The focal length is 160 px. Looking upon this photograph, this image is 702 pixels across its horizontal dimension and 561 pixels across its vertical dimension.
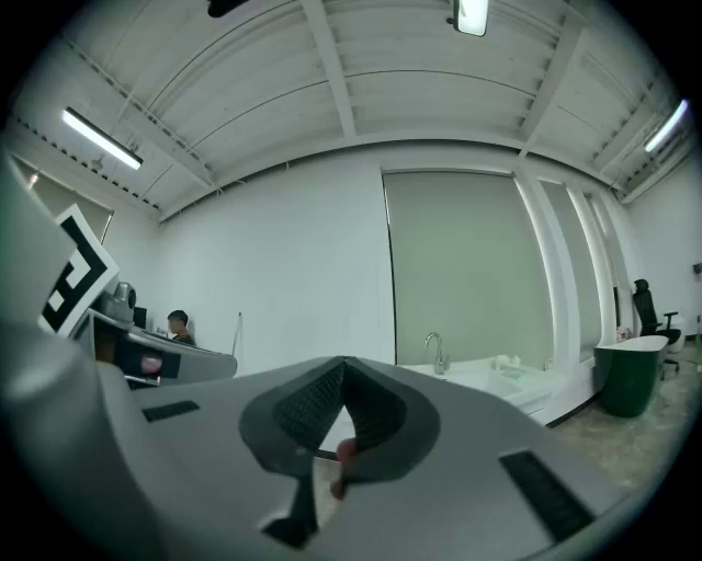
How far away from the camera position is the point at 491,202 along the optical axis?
4.019 feet

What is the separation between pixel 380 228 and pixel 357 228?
172 millimetres

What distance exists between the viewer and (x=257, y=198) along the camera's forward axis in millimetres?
1520

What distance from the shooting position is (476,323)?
1072mm

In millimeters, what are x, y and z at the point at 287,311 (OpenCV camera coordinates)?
(-461, 247, 1173)

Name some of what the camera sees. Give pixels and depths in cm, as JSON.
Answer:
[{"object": "faucet", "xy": [440, 365], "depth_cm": 82.6}]

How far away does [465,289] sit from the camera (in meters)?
1.14

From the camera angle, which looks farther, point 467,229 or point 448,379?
point 467,229

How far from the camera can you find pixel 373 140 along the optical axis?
126.0 centimetres

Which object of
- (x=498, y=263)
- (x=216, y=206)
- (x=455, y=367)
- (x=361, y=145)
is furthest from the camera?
(x=216, y=206)

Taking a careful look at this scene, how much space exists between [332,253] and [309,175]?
2.917ft

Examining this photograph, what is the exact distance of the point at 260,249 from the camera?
135.0cm

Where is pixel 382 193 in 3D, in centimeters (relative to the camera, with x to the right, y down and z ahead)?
(26.0, -69.1, 124.6)

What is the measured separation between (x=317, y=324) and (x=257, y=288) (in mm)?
615

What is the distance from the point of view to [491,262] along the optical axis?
1134 millimetres

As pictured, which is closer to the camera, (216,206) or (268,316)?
(268,316)

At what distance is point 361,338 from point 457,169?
71.48 inches

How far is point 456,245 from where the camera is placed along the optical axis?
121.9 cm
